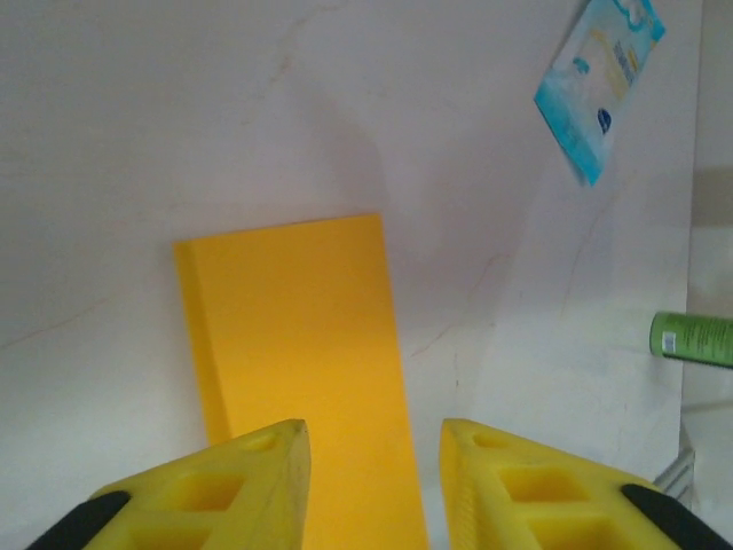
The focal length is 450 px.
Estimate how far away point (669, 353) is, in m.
0.46
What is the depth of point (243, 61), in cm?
16.8
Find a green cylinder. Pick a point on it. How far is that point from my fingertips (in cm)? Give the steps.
Where the fingertips would meet: pixel (374, 442), depth ≈ 9.4 cm
Green cylinder: pixel (693, 338), depth ≈ 44.2 cm
Forward = object depth − fingertip depth = 44.2 − 9.4 = 34.8 cm
Right of the fingertips ≈ 32.2 cm
Down from the fingertips ≈ 2.9 cm
Distance = √(forward² + right² + down²) = √(34.8² + 32.2² + 2.9²) = 47.5 cm
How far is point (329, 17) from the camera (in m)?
0.19
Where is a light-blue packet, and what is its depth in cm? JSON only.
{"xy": [599, 83], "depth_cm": 33.2}
